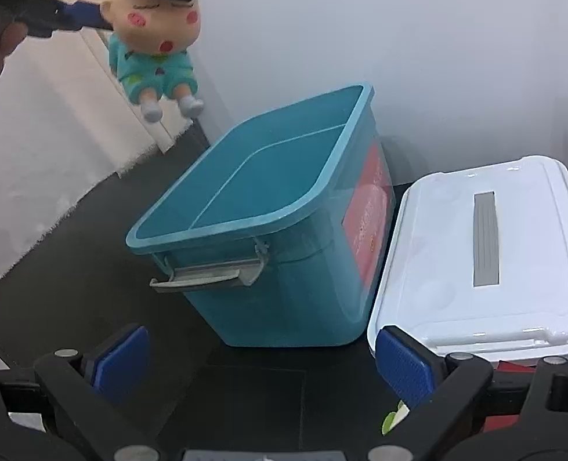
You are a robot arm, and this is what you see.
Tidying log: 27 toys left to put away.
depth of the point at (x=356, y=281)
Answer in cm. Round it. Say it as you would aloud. thirty-six centimetres
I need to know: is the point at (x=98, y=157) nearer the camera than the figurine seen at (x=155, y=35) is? nope
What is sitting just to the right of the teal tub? A white, lid-like panel
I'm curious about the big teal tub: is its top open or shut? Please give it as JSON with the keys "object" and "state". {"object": "teal tub", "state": "open"}
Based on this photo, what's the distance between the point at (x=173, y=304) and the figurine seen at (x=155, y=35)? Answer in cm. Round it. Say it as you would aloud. thirty-one centimetres
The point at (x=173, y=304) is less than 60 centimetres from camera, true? yep
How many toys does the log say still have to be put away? The log says 27 toys are left to put away.
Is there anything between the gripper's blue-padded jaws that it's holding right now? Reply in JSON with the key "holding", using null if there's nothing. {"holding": null}
